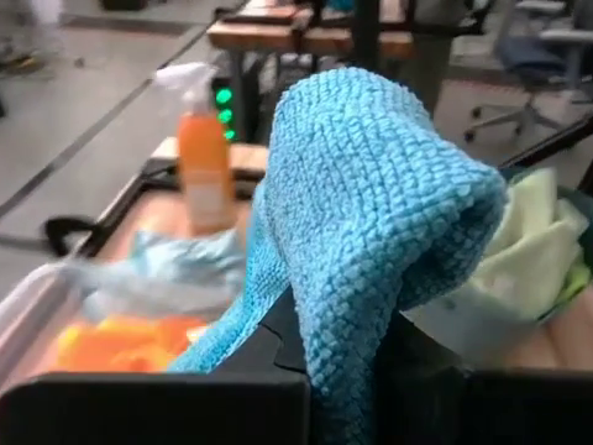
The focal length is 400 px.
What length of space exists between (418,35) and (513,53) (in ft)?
3.459

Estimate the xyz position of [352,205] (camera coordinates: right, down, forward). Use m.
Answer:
(0.010, -0.003, 0.075)

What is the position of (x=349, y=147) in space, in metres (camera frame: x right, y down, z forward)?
(0.011, -0.015, 0.083)

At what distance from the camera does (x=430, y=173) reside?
0.235 feet

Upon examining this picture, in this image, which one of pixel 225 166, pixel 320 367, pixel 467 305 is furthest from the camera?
pixel 225 166

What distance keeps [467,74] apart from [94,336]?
3610mm

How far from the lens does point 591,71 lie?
2168 millimetres

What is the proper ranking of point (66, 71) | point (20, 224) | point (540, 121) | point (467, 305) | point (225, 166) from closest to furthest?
point (467, 305) → point (225, 166) → point (20, 224) → point (540, 121) → point (66, 71)

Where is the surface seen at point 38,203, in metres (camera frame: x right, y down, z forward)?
(-1.377, -0.102, 2.094)

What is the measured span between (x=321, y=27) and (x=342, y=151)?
168.6 cm

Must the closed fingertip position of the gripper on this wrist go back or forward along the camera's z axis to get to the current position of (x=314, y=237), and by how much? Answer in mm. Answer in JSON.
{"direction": "back", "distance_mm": 30}

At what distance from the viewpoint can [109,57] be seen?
378.7 centimetres

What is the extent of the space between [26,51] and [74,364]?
452.1 centimetres

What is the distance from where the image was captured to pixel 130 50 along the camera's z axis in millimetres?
3940

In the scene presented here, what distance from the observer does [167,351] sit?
1.127 ft

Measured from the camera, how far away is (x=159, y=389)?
0.034 meters

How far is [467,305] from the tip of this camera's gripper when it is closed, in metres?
0.346

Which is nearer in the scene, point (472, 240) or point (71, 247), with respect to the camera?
point (472, 240)

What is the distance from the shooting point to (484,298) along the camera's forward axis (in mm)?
401

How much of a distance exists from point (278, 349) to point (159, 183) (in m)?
0.703

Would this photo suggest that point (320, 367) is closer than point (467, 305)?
Yes

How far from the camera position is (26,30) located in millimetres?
4197

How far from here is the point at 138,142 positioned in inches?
101.92

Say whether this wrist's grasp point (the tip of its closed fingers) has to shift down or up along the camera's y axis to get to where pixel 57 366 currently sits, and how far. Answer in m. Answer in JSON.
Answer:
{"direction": "down", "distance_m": 0.101}

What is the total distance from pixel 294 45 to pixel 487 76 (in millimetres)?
2356

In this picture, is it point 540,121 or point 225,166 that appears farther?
point 540,121

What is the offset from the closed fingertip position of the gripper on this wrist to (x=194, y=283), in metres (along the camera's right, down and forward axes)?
(-0.143, 0.061, 0.417)
